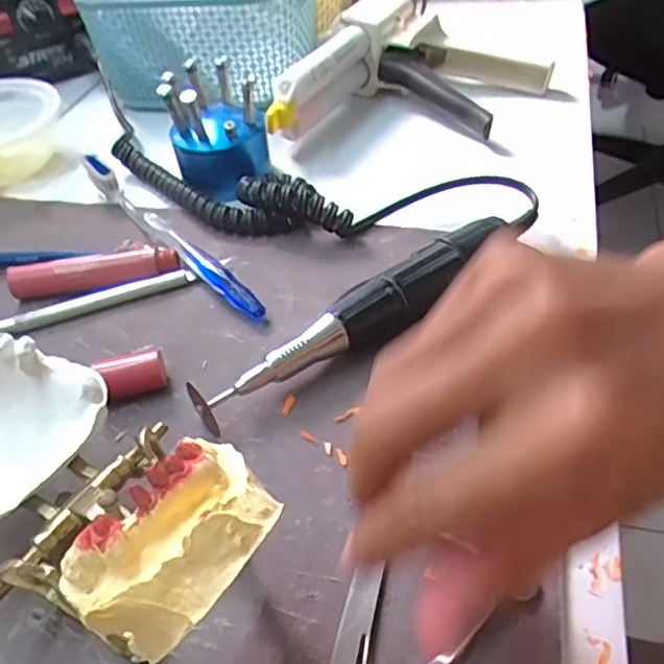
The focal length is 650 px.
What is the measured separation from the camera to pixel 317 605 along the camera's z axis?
21.7cm

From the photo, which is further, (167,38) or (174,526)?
(167,38)

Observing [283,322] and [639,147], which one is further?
[639,147]

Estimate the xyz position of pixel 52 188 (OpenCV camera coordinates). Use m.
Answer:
(-0.186, -0.096, 0.432)

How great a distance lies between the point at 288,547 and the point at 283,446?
0.04 m

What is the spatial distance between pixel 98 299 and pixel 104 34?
0.24 meters

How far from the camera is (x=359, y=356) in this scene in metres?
0.29

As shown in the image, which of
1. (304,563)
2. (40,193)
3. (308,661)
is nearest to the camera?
(308,661)

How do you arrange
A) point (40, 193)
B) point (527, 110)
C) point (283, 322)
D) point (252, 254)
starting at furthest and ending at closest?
point (527, 110)
point (40, 193)
point (252, 254)
point (283, 322)

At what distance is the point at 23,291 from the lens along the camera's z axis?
1.111 ft

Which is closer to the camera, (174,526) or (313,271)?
(174,526)

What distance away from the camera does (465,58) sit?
0.47 metres

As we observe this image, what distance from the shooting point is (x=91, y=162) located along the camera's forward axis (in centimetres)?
40.7

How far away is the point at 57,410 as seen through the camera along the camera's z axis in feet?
0.78

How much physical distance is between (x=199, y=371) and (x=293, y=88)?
0.20 meters

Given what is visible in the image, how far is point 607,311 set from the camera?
16.0 cm

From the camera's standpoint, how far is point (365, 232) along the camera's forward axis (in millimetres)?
364

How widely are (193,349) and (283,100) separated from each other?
0.606 feet

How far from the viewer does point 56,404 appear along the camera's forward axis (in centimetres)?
23.8

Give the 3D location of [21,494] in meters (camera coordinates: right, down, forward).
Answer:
(-0.104, 0.054, 0.217)

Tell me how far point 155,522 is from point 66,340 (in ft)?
0.61

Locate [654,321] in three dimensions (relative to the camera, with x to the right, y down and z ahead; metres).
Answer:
(0.084, -0.003, 0.169)

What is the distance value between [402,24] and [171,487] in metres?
0.41
